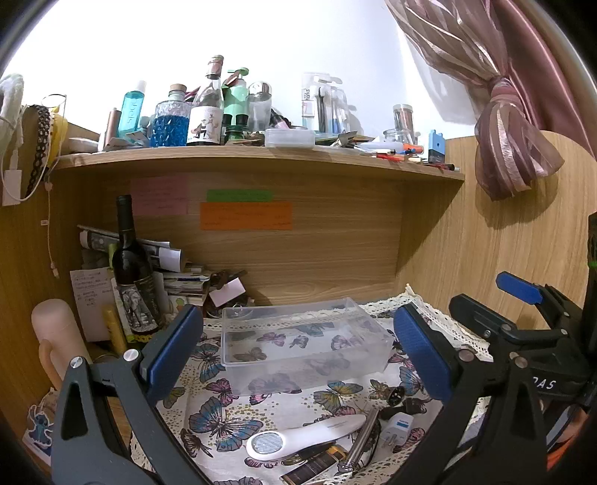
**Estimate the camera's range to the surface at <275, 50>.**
44.1 cm

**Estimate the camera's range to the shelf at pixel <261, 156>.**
28.1 cm

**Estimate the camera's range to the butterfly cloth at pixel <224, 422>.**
22.3 cm

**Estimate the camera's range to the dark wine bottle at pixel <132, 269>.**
28.5 cm

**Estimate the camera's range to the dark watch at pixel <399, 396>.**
26.8 cm

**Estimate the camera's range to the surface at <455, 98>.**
39.3 cm

